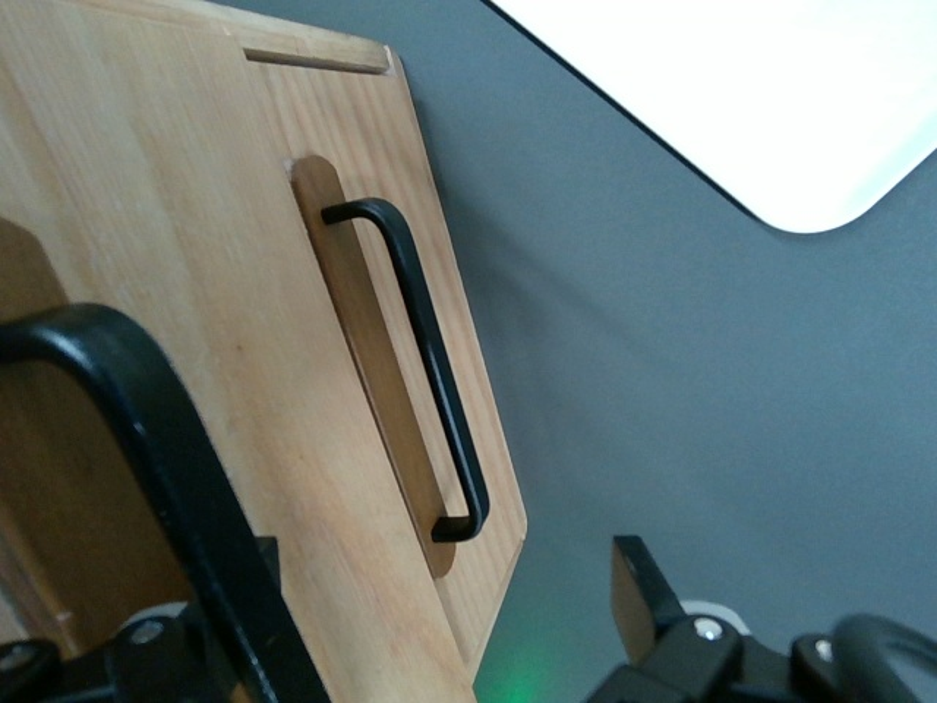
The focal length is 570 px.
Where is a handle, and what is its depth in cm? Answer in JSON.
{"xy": [92, 343], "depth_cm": 9.2}
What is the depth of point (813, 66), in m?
0.27
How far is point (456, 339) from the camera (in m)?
0.35
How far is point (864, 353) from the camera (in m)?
0.31
